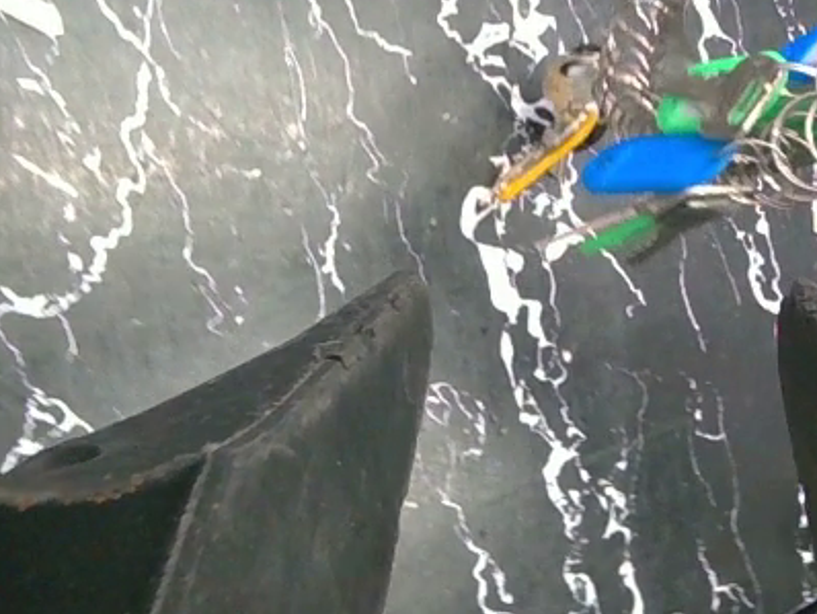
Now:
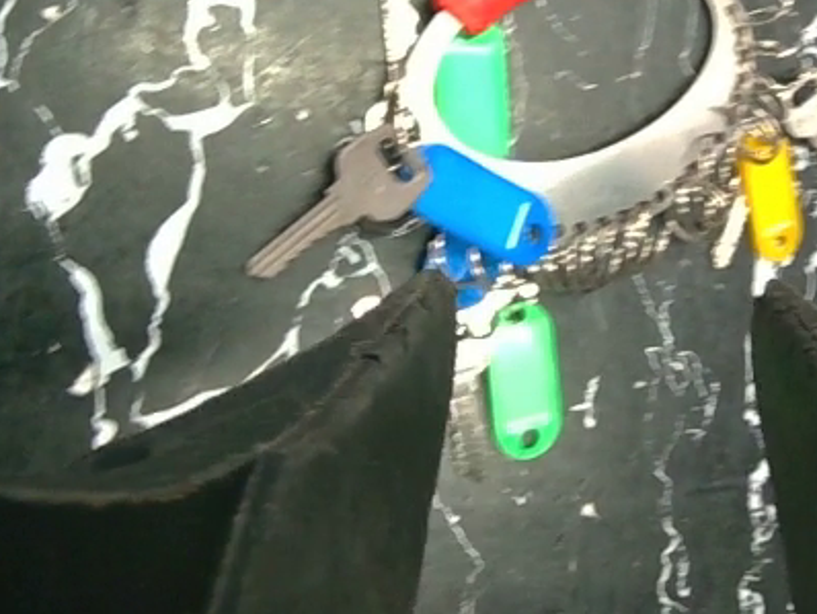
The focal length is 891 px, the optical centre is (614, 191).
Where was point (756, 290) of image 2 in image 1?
[495, 303]
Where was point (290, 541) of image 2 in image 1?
on the gripper
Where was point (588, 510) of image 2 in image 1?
hidden
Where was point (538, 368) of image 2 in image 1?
hidden
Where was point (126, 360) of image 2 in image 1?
out of view
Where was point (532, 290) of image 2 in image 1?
hidden
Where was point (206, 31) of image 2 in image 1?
out of view
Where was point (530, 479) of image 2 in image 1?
hidden
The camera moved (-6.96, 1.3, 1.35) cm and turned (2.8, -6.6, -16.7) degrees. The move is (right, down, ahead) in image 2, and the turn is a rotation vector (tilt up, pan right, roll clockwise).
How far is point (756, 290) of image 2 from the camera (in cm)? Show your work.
Same point in image 1: (495, 303)
Lens distortion: small
With the camera's turn undone = (495, 303) rotated by (-2.8, 6.6, 16.7) degrees = (563, 321)
Shift in x = 563 - 756 = -193 px
Pixels from centre = 563 - 614 = -51 px
Depth = (focal length * move right - pixels from centre * move ahead) / shift = (891 * (-6.96) - (-51) * 1.35) / (-193) = (-6201.36 - (-68.85)) / (-193) = -6132.51 / (-193) = 31.8 cm
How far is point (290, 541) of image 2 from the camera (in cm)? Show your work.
Same point in image 1: it moves with the camera, so can't triangulate
Estimated depth: about 7.5 cm
